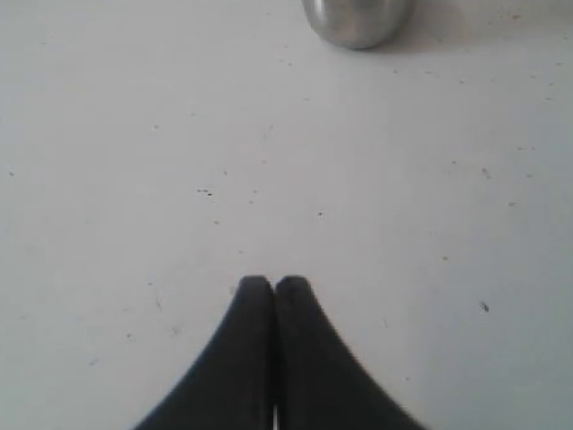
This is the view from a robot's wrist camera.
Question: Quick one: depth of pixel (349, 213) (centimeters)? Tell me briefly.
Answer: Along the camera's viewing axis, pixel (349, 213) is 33.9cm out.

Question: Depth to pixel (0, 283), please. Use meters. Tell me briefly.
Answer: Seen from the camera, pixel (0, 283) lies at a depth of 0.334m.

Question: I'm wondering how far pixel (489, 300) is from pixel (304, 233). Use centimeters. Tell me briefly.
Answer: The distance of pixel (304, 233) from pixel (489, 300) is about 9.6cm.

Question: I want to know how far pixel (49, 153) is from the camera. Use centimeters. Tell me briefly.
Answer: In camera coordinates, pixel (49, 153) has a depth of 41.0cm.

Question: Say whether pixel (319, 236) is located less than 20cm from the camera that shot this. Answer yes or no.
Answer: No.

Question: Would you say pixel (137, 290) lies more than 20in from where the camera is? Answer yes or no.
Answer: No.

